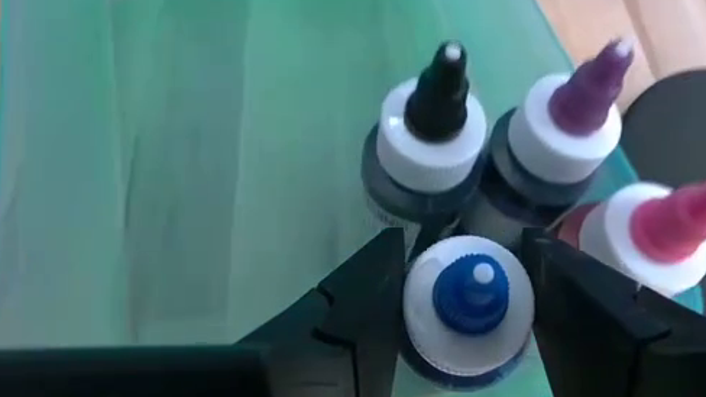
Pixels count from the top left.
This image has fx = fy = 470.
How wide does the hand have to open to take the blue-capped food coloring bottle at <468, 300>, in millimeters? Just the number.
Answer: 24
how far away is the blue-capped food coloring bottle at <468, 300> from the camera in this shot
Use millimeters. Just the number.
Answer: 81
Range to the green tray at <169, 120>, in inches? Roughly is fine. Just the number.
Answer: 8
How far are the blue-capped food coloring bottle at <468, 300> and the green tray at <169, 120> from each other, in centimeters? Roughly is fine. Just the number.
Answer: 19
